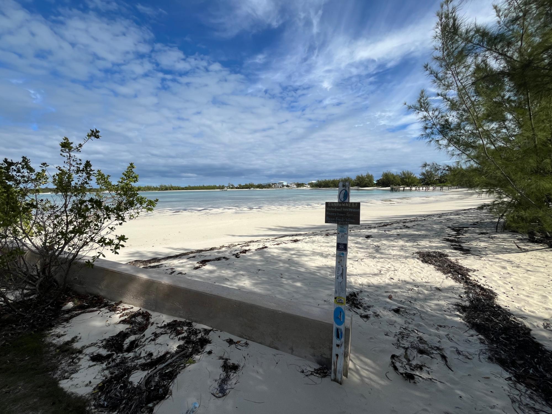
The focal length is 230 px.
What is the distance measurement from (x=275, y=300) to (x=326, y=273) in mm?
2422

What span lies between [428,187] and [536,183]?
7698 cm

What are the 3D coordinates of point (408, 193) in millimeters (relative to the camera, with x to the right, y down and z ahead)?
(28476, -2809, 49531)

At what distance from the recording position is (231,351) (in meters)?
2.49

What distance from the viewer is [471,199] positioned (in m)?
28.0

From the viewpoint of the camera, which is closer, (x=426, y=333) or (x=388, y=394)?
(x=388, y=394)

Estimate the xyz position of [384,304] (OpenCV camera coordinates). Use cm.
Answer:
(167, 150, 355)

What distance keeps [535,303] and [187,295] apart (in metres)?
5.17

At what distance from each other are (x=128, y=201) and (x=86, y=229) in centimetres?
69

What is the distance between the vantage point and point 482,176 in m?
6.05

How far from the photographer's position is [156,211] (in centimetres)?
2081

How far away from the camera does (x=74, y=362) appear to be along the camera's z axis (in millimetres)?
2395

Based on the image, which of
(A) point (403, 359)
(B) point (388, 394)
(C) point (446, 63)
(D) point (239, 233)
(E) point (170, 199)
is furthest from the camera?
(E) point (170, 199)

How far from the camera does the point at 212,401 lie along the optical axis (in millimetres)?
1965

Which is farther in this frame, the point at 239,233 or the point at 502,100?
the point at 239,233

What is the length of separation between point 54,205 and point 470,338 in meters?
5.94

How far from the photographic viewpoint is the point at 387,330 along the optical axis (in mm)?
2951

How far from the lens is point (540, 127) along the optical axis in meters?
4.66

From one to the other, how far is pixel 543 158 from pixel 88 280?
29.4 feet

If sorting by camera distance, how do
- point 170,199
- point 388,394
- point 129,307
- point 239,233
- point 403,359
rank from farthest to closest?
point 170,199 → point 239,233 → point 129,307 → point 403,359 → point 388,394

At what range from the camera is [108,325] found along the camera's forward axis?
2992 mm

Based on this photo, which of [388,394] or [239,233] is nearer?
[388,394]

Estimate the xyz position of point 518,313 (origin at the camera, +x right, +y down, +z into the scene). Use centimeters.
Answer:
(347, 153, 330)
